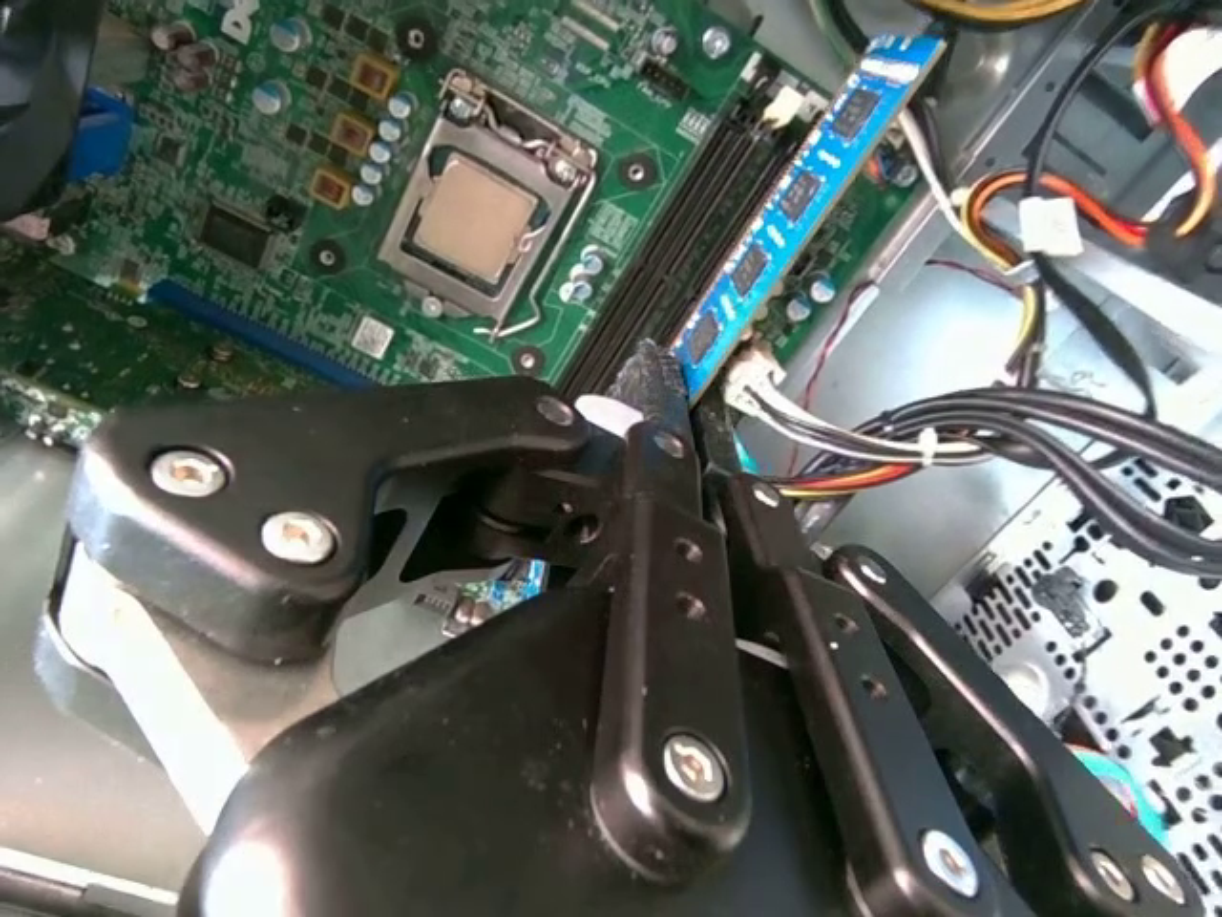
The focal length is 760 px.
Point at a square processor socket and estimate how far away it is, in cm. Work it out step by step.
Position in the image: (482, 247)
Edge pixels: (428, 195), (520, 245)
Size in pixels = √((520 − 428)² + (245 − 195)²) = 105 px
Actual size ≈ 3.2 cm
Distance from the camera = focal length × actual size / size in pixels = 760 × 3.2 / 105 = 23.2 cm
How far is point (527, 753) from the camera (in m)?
0.07
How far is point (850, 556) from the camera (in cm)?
12.6
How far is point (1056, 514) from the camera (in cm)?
31.8
